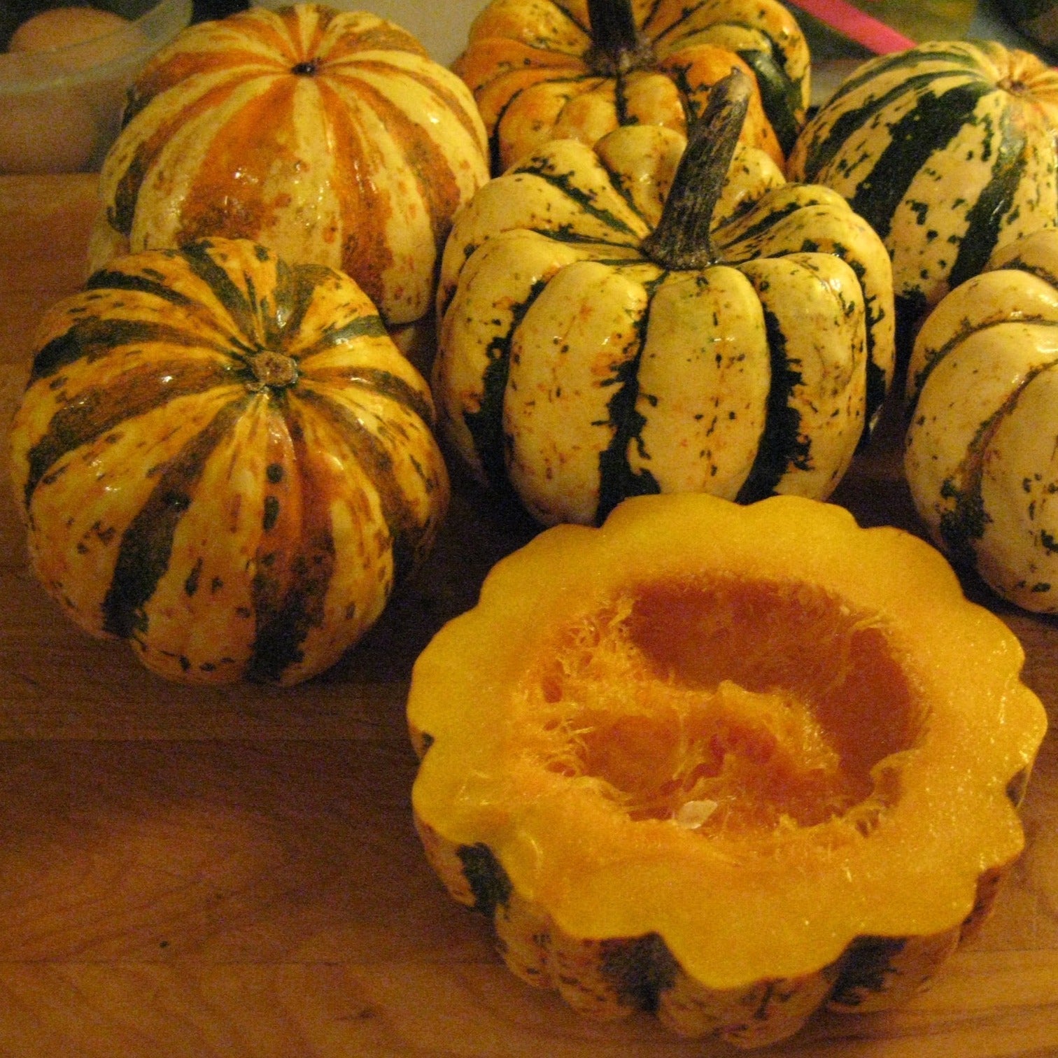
Distance of the orange-striped squash @ <223, 460> relative to the green-striped squash @ <658, 325>? (Unit: centimetres) approx 9.4 centimetres
Depth reading at the orange-striped squash @ <223, 460>? (Unit: centimetres) 32.1 centimetres or so.
what depth is the green-striped squash @ <658, 325> at
(Unit: centimetres) Roughly 34.3 centimetres from the viewpoint.
From the camera, how far is the surface at <677, 845>? (Unit: centimetres) Approximately 29.3 centimetres.
How far away from the viewer does the squash @ <725, 764> sit? (Unit: centimetres) Depth: 32.8 centimetres.
Estimate depth: the surface at <740, 308>. (Unit: centimetres) I'd say 34.3 centimetres.
From the camera's point of view, is the surface at <222, 57> more than 70 centimetres away? no
The surface at <880, 486> is how far from the camera? (Unit: centimetres) 40.5 centimetres, roughly.
